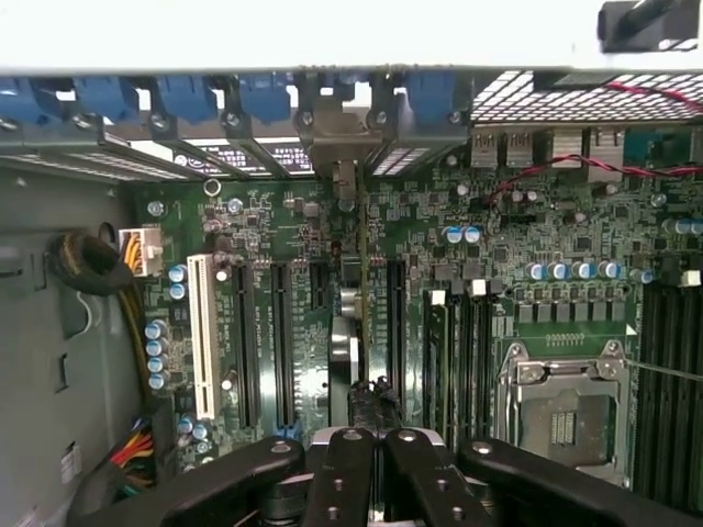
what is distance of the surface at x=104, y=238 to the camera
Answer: Approx. 213 mm
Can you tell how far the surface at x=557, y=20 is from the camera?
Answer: Approx. 78 mm
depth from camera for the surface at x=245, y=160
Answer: Approx. 173 mm
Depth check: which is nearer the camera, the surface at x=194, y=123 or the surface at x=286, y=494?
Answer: The surface at x=286, y=494
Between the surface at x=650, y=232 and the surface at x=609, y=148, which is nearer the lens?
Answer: The surface at x=609, y=148
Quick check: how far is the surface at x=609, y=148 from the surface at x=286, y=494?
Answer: Approx. 203 mm
